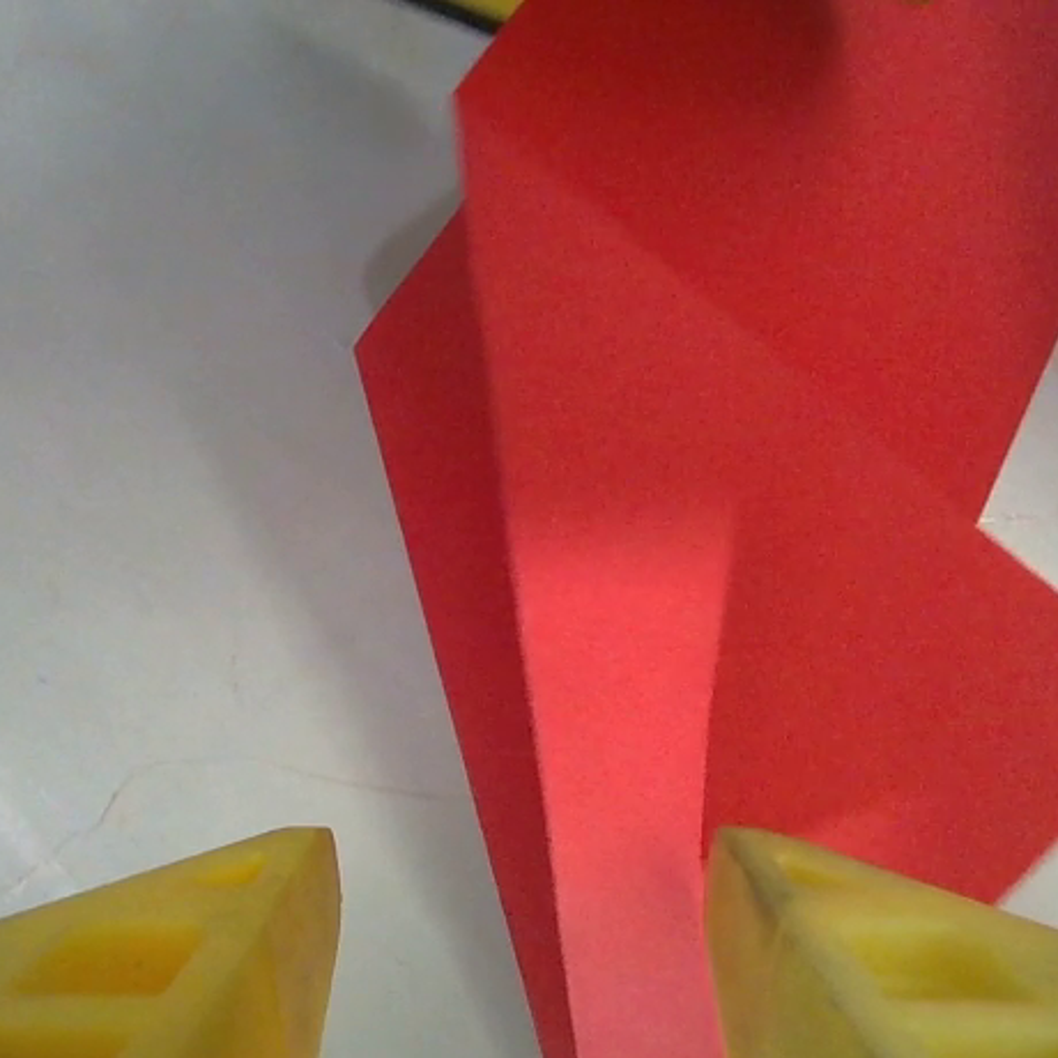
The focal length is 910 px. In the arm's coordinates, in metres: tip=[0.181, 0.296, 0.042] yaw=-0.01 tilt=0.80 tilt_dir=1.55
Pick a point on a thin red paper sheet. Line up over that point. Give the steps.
Thin red paper sheet: at (792, 346)
Going straight down, the gripper lands at: (520, 871)
Error right in the picture ≈ 0.044 m
Error up in the picture ≈ 0.080 m
Picture right, in the arm's axes = (cos(yaw), sin(yaw)) = (cos(-0.01), sin(-0.01)) = (1.000, -0.010)
Picture up, in the arm's axes = (-sin(yaw), cos(yaw)) = (0.010, 1.000)
Move = error right × picture right + error up × picture up = 0.044 × (1.000, -0.010) + 0.080 × (0.010, 1.000) = (0.045, 0.080) m
Goal = tip + move = (0.181, 0.296) + (0.045, 0.080) = (0.226, 0.376) m
Length of the move = √(0.045² + 0.080²) = 0.092 m
Lined up to begin with (within 0.02 m)? 0.092 ≥ 0.02, so no
